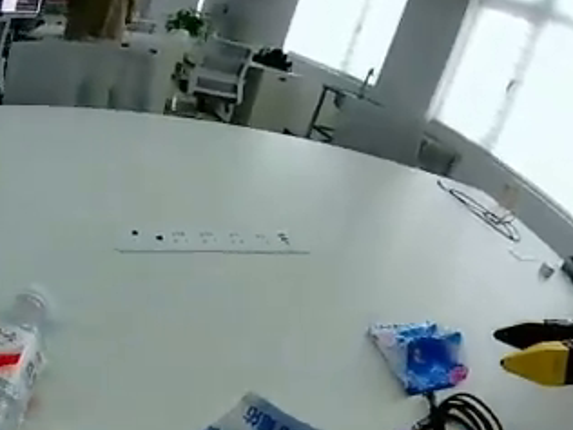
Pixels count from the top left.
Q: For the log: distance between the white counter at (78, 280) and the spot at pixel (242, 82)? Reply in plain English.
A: 317.0 cm
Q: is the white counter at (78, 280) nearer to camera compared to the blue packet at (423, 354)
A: yep
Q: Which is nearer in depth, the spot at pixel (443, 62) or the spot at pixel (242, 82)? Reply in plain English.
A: The spot at pixel (443, 62).
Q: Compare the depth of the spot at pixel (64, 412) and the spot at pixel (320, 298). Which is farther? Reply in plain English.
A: The spot at pixel (320, 298), I'd say.
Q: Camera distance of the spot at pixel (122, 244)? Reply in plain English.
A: Looks like 43.9 cm.
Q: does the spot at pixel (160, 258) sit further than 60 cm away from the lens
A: nope
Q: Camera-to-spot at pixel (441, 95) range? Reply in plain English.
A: Depth: 270.7 cm.
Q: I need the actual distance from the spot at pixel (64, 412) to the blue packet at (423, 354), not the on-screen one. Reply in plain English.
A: Close to 41.3 cm.
